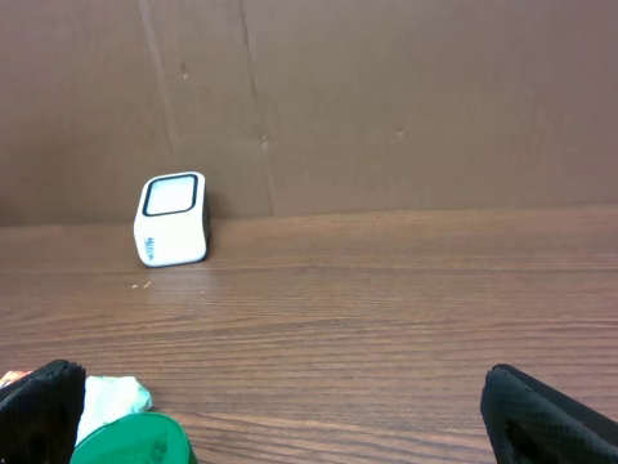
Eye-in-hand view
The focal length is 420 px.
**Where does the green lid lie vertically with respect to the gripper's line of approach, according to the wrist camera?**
Aligning the fingers with the green lid, as seen in the wrist camera, takes a vertical move of 11.1 centimeters down.

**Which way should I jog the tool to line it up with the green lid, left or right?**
The side of the gripper that the green lid is on is the left.

